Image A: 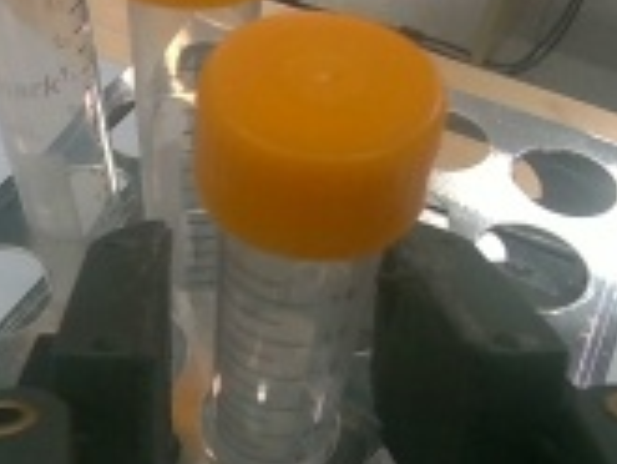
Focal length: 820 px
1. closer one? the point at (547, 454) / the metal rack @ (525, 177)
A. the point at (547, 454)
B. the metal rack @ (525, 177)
A. the point at (547, 454)
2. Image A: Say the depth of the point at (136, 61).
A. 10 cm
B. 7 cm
A. 10 cm
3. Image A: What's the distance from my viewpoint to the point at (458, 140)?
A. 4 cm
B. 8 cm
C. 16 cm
C. 16 cm
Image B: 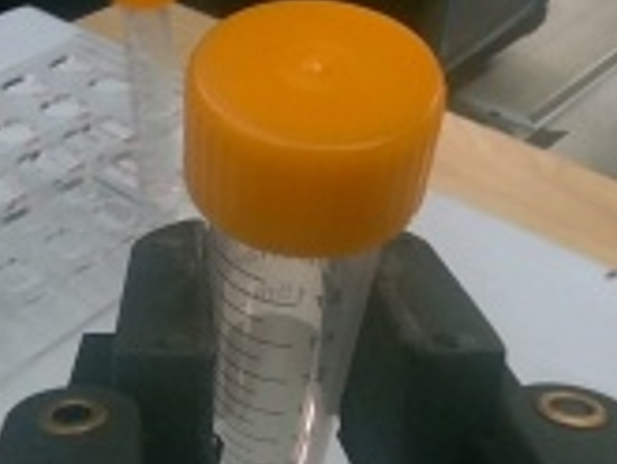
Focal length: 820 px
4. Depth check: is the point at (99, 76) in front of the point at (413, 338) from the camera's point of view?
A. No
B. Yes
A. No
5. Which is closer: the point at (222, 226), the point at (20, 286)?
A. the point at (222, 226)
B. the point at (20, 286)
A. the point at (222, 226)
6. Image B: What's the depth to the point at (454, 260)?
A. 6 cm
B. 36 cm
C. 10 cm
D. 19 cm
B. 36 cm
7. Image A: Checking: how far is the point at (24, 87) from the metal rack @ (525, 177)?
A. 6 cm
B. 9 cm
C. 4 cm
B. 9 cm
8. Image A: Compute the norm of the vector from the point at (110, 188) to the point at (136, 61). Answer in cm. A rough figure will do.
3 cm.
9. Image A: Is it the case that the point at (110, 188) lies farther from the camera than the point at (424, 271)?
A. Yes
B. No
A. Yes
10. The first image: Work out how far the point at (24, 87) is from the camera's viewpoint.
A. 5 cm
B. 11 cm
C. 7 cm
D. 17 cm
B. 11 cm
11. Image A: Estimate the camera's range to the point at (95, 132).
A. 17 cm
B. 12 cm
B. 12 cm
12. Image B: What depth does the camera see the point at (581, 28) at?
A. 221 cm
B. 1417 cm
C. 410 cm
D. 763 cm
A. 221 cm
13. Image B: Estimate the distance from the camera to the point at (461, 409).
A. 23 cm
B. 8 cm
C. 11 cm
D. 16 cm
B. 8 cm
